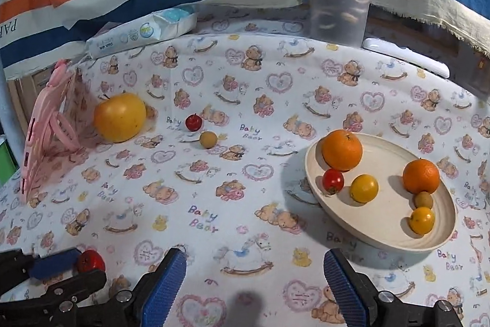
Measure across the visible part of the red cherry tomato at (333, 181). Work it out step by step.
Real size ≈ 2.7 cm
Endpoints: (333, 168), (333, 194)
Apparent size = 194 − 168 = 26 px
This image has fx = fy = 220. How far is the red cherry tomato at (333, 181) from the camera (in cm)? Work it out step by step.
Distance from the camera = focal length × real size ÷ apparent size = 220 × 2.7 ÷ 26 = 22.8 cm
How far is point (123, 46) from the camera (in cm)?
26.8
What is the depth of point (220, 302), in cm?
14.6
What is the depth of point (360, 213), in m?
0.207
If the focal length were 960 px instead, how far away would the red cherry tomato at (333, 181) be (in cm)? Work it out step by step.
Distance from the camera = focal length × real size ÷ apparent size = 960 × 2.7 ÷ 26 = 99.7 cm
